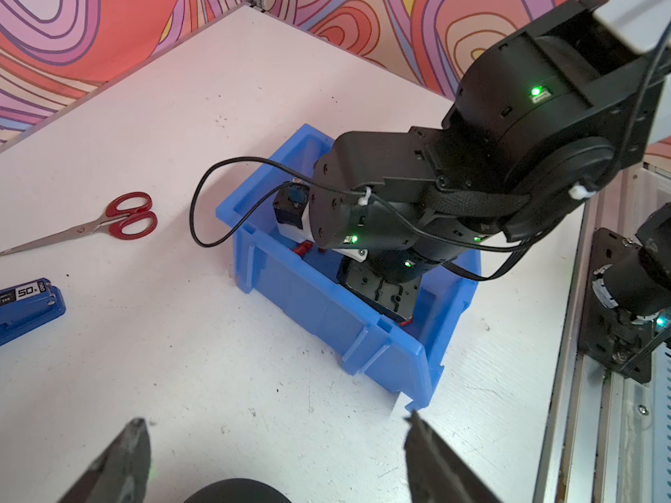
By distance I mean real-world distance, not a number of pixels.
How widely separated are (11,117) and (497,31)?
77.7cm

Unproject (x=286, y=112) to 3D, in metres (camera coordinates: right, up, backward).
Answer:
(-0.084, 0.214, -0.578)

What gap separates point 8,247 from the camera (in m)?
0.357

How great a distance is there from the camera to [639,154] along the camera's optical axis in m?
0.211

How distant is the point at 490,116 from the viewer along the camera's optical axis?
21.5cm

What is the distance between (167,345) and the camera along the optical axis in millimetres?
349

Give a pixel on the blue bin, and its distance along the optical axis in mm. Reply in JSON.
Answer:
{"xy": [320, 303], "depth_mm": 328}

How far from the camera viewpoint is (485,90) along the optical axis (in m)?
0.216

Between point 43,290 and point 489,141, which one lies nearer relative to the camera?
point 489,141

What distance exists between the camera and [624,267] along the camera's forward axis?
472 millimetres

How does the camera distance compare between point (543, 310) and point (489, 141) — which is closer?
point (489, 141)

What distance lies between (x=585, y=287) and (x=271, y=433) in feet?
1.402

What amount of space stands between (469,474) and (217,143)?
51.4 cm

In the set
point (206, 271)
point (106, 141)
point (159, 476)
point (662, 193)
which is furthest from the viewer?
point (662, 193)

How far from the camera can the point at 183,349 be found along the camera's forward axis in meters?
0.351

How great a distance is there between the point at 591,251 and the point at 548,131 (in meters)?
0.435

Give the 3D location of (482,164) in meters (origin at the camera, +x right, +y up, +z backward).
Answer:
(0.083, 0.048, -0.227)

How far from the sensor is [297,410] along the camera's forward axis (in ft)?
1.152
